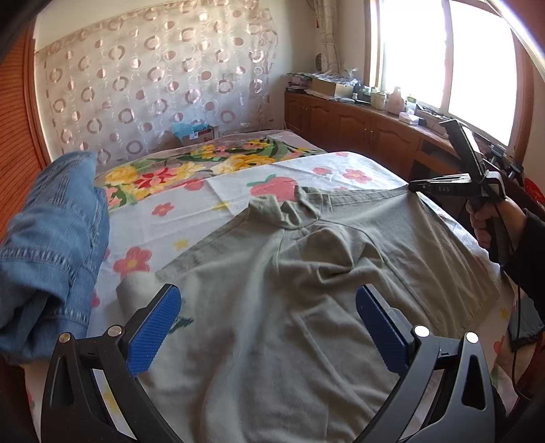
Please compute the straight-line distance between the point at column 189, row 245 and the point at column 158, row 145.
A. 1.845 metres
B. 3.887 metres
A.

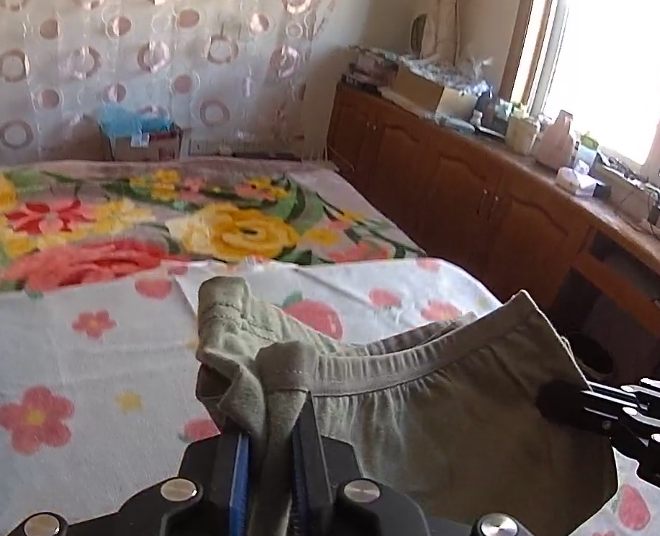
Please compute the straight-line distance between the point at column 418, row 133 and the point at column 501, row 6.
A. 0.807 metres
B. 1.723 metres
A.

